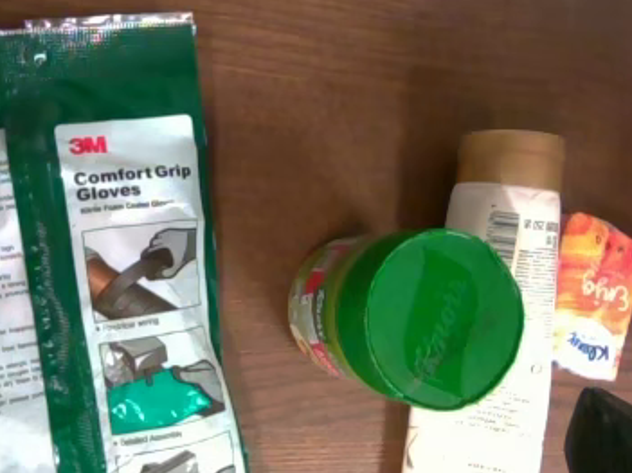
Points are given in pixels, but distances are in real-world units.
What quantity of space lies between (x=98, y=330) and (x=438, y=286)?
0.137 meters

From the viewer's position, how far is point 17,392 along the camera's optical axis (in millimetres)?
227

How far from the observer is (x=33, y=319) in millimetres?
230

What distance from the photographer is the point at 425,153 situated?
31.9 cm

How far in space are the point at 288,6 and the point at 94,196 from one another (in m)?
0.140

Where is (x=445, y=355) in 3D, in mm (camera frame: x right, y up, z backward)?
(46, -43, -218)

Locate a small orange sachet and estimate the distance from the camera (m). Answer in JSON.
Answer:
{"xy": [602, 290], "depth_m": 0.321}

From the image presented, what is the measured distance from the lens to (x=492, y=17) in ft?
1.118

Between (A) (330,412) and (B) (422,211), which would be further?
(B) (422,211)

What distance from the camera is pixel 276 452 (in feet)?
0.915

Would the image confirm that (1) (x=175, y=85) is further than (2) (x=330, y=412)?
No

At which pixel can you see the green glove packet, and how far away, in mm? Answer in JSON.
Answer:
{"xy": [53, 265], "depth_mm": 232}

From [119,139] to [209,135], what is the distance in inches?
1.82

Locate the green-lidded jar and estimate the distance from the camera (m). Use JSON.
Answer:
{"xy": [431, 313], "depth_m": 0.217}

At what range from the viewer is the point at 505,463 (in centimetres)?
29.2

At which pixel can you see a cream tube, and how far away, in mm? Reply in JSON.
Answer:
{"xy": [485, 427], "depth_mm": 289}

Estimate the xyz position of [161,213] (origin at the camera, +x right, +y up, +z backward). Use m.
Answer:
(-0.068, 0.010, -0.250)

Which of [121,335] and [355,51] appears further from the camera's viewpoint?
[355,51]

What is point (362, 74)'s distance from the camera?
30.9cm

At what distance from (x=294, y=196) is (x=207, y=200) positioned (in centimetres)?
4.6

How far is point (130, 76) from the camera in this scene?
250mm
